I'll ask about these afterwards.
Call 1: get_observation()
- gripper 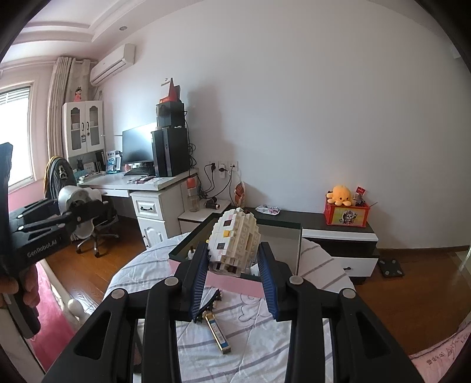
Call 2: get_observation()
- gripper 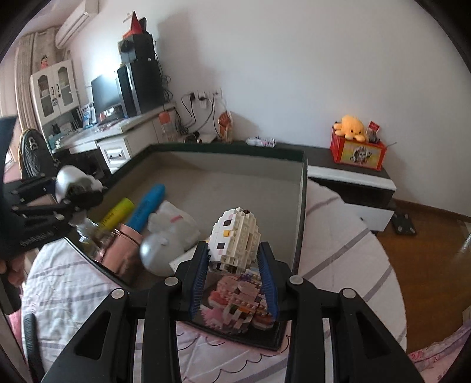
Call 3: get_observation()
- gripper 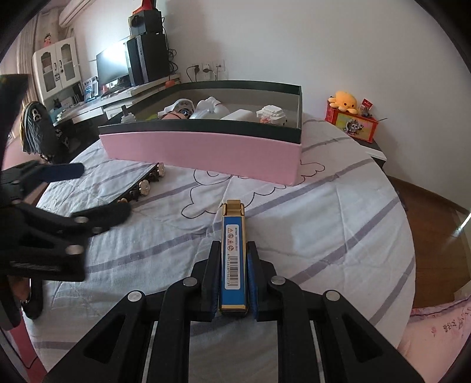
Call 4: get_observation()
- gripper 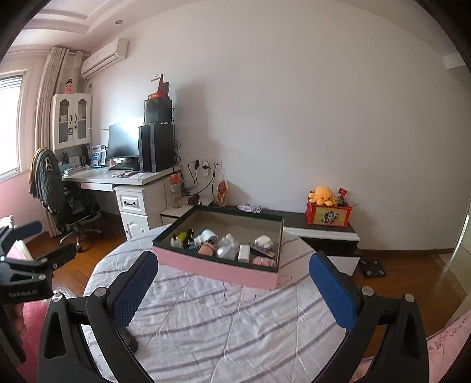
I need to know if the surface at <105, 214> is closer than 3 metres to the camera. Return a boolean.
true

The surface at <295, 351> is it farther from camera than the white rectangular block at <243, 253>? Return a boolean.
false

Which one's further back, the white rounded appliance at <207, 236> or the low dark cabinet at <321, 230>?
the low dark cabinet

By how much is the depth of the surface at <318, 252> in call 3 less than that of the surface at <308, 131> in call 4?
1.10 metres

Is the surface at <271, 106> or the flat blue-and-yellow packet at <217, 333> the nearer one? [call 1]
the flat blue-and-yellow packet at <217, 333>

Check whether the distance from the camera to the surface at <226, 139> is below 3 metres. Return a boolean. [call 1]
true

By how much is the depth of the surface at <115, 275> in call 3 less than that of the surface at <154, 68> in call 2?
0.77 metres

